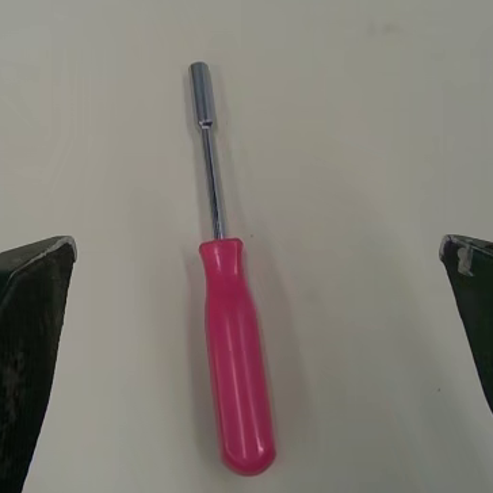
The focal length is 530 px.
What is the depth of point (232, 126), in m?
0.247
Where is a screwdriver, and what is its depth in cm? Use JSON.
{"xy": [237, 363], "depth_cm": 19.1}
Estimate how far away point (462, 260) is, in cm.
9.5
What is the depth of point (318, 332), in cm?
21.2
